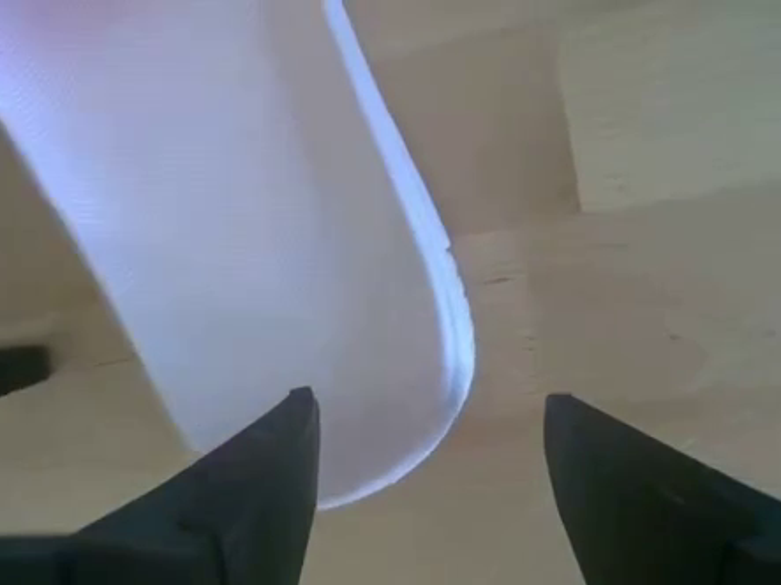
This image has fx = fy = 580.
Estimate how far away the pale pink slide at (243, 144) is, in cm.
16.6
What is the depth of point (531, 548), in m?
0.15
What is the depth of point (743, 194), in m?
0.13
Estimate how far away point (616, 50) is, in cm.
13.5
